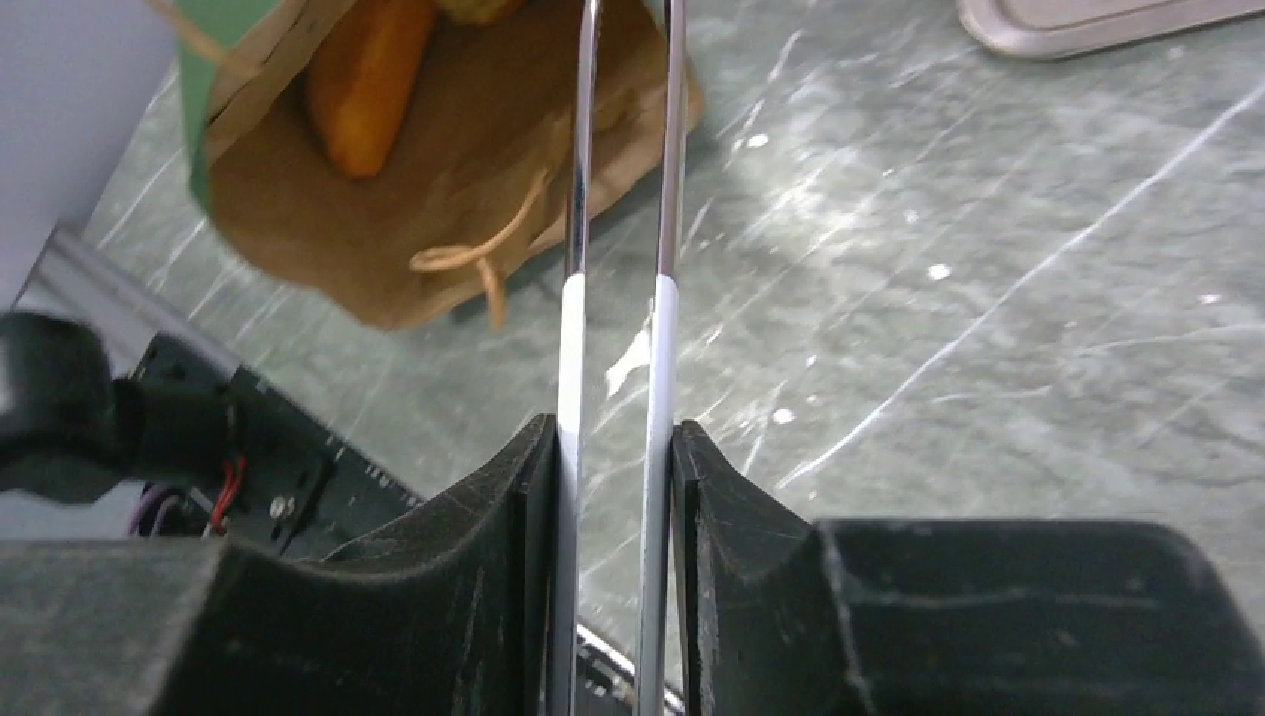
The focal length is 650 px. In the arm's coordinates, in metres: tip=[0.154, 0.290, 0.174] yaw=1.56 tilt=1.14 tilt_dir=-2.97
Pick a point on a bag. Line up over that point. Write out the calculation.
Bag: at (305, 224)
Where the gripper would land: (767, 473)
Gap right in the image: about -0.213 m
Gap up in the image: about 0.125 m
Image right, in the arm's axes = (cos(yaw), sin(yaw)) = (cos(1.56), sin(1.56)) = (0.011, 1.000)
Image up, in the arm's axes = (-sin(yaw), cos(yaw)) = (-1.000, 0.011)
Move = gap right * image right + gap up * image up = -0.213 * (0.011, 1.000) + 0.125 * (-1.000, 0.011) = (-0.127, -0.212) m
New position = tip + move = (0.154, 0.290) + (-0.127, -0.212) = (0.027, 0.078) m
Length of the move = sqrt((-0.127)^2 + (-0.212)^2) = 0.247 m
Lined up to begin with (within 0.02 m)? 0.247 >= 0.02, so no
